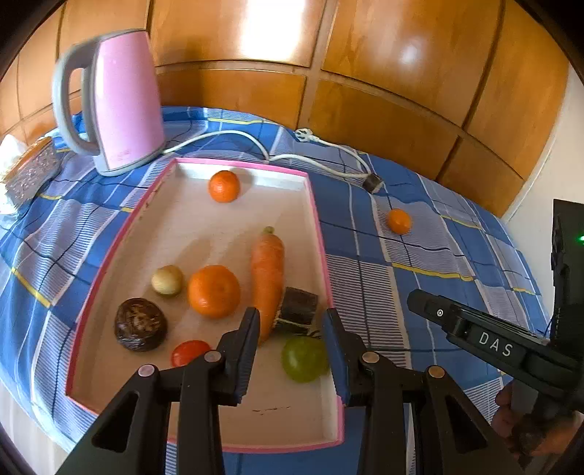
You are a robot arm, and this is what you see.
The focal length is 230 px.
Work out how far the point at (x=281, y=211) is from the camera's viewpoint.
[1] 266 mm
[2] 569 mm
[3] 124 mm
[1] 266 mm
Work out how far the point at (x=277, y=305) is from the camera's viewpoint.
[1] 162 mm
[2] 338 mm
[1] 162 mm
Work out how far the point at (x=238, y=135) is from the camera's viewpoint.
[1] 666 mm
[2] 390 mm
[2] 390 mm
Work out how far the point at (x=433, y=182) is from the camera's viewpoint.
[1] 450 mm
[2] 246 mm
[3] 135 mm
[4] 74 mm
[1] 450 mm
